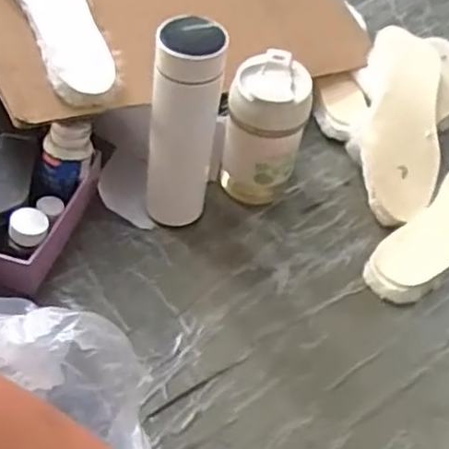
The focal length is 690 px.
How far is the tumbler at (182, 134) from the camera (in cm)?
69.7
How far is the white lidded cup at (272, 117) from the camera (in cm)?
74.4
